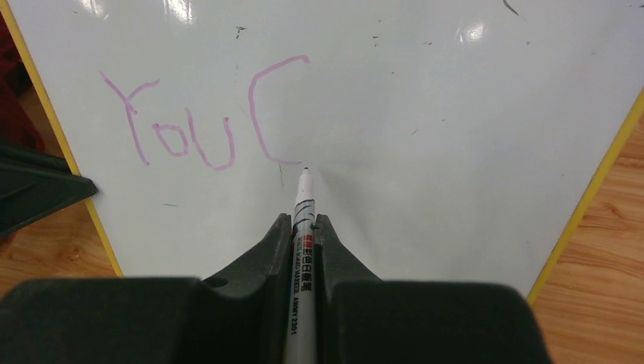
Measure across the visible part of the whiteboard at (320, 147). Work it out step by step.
Actual size ≈ 33.9 cm
Edge pixels: (70, 147), (608, 147)
Size in pixels = 608 - 70 = 538 px
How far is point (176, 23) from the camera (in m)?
0.18
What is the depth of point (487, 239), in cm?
22.2
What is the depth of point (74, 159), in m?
0.23
